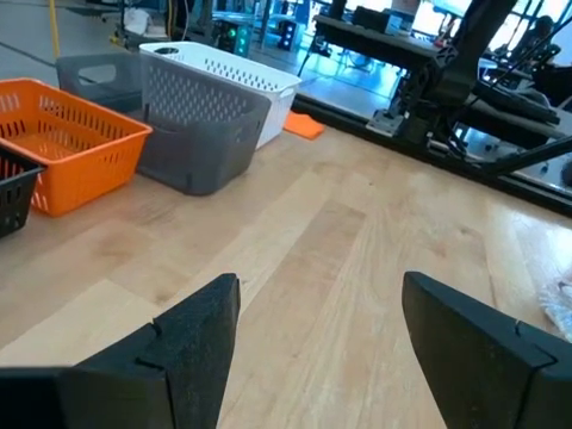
**Question:** Report the depth value at pixel (268, 51). Report lengths in mm. Answer in a sentence.
**Answer:** The z-distance from the camera to pixel (268, 51) is 5301 mm.

**Question:** In this picture, how far from the camera is pixel (356, 303) (mm)? Answer in a sentence.
**Answer:** Pixel (356, 303) appears at a camera distance of 306 mm.

**Question:** What is the depth value of pixel (495, 109) (mm)? Answer in a sentence.
**Answer:** Pixel (495, 109) appears at a camera distance of 952 mm.

**Question:** I need to know which is nearer the camera, pixel (290, 25) or pixel (402, 161). Answer in a sentence.
**Answer:** When pixel (290, 25) and pixel (402, 161) are compared by distance to the camera, the closer is pixel (402, 161).

